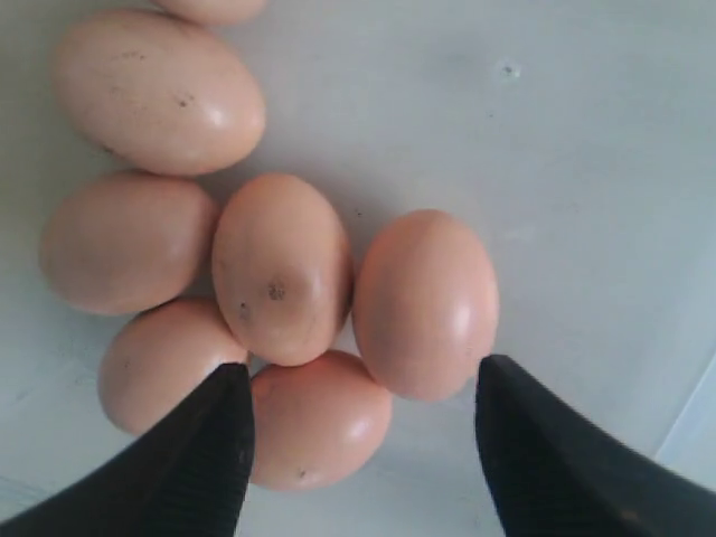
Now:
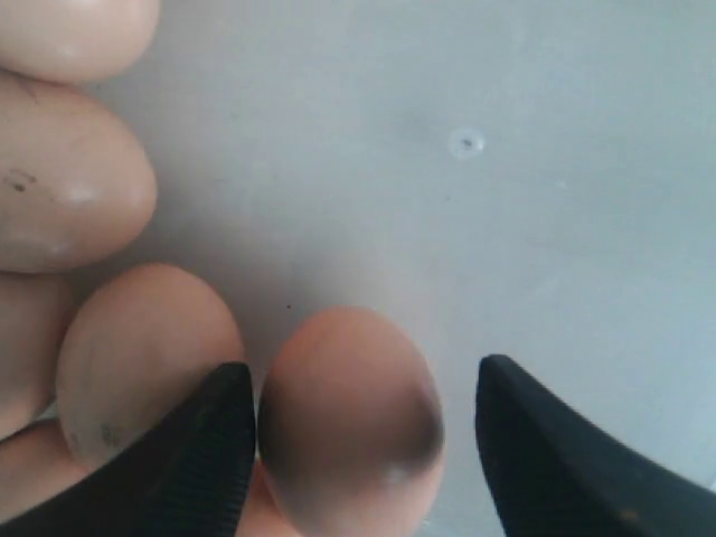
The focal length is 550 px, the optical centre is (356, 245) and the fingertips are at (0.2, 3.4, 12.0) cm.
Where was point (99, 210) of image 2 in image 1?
[231, 127]
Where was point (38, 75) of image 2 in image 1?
[190, 16]
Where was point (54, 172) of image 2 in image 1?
[204, 94]
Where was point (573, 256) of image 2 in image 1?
[592, 167]
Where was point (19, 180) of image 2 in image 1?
[183, 98]
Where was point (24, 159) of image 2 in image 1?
[185, 82]
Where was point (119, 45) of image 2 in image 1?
[242, 2]
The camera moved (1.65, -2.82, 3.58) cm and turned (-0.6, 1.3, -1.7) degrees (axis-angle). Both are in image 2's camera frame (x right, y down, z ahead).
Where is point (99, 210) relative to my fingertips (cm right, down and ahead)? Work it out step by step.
Same point in image 1: (231, 127)
Lens distortion: small
Corrected for the turn = (231, 127) rotated by (0.6, -1.3, 1.7) degrees = (221, 116)
Shift in x = 221 − 99 = 122 px
Pixels from centre = 221 − 356 = -135 px
Depth = (focal length × move right − pixels from centre × move ahead) ÷ shift = (550 × 1.65 − (-135) × 3.58) ÷ 122 = (907.5 − (-483.3)) ÷ 122 = 1390.8 ÷ 122 = 11.4 cm
Right of the camera = (x − centre x) × depth ÷ focal length = (99 − 356) × 11.4 ÷ 550 = -5.3 cm
Down from the camera = (y − centre y) × depth ÷ focal length = (210 − 245) × 11.4 ÷ 550 = -0.7 cm
Offset = (right, down, depth) − fingertips = (-5.3, -0.7, 11.4) − (0.2, 3.4, 12.0) = (-5.5, -4.1, -0.6) cm
Between the fingers? no
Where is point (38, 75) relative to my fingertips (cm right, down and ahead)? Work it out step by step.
Same point in image 1: (190, 16)
Lens distortion: small
Corrected for the turn = (190, 16) rotated by (0.6, -1.3, 1.7) degrees = (183, 2)
Shift in x = 183 − 38 = 145 px
Pixels from centre = 183 − 356 = -173 px
Depth = (focal length × move right − pixels from centre × move ahead) ÷ shift = (550 × 1.65 − (-173) × 3.58) ÷ 145 = (907.5 − (-619.34)) ÷ 145 = 1526.84 ÷ 145 = 10.5 cm
Right of the camera = (x − centre x) × depth ÷ focal length = (38 − 356) × 10.5 ÷ 550 = -6.1 cm
Down from the camera = (y − centre y) × depth ÷ focal length = (75 − 245) × 10.5 ÷ 550 = -3.2 cm
Offset = (right, down, depth) − fingertips = (-6.1, -3.2, 10.5) − (0.2, 3.4, 12.0) = (-6.3, -6.6, -1.5) cm
Between the fingers? no
